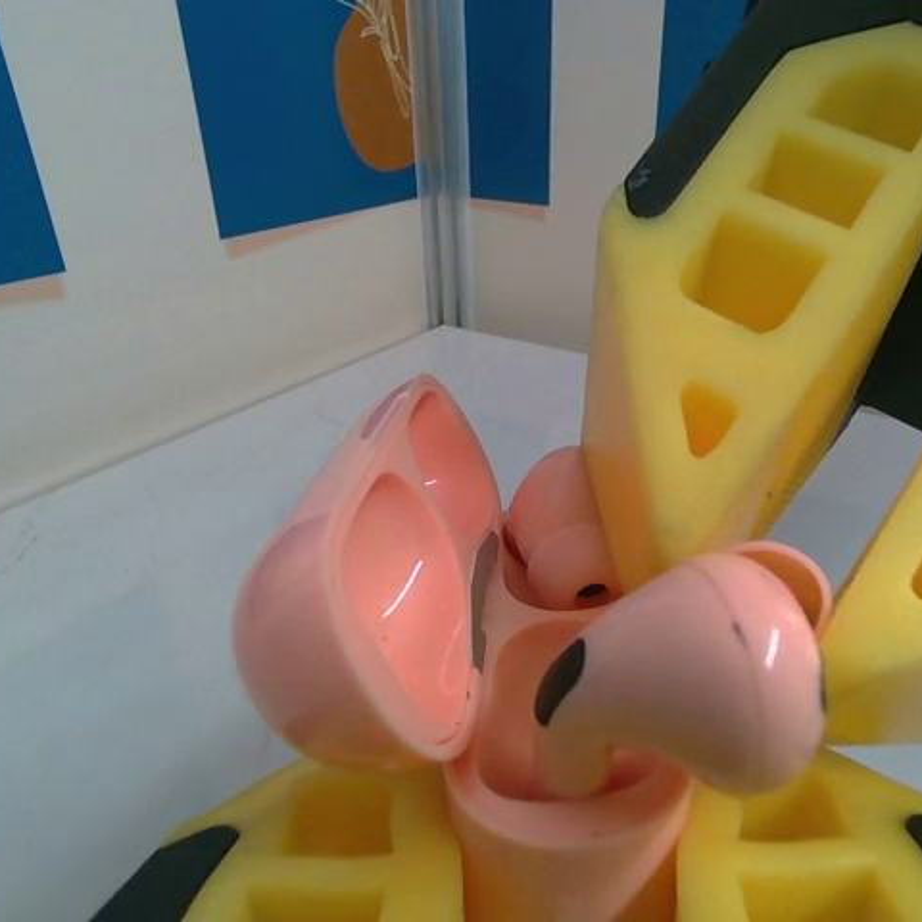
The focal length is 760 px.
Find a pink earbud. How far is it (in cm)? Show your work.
Location: (698, 671)
Endpoints: (679, 565), (684, 765)
Size in pixels = √((684 - 679)² + (765 - 565)²) = 200 px
Real size ≈ 1.4 cm
Distance = focal length × real size / size in pixels = 760 × 1.4 / 200 = 5.3 cm
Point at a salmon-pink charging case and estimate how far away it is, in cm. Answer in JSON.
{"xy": [348, 548], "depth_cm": 5.9}
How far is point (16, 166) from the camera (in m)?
0.466
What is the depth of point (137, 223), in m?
0.540
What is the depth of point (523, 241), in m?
0.800
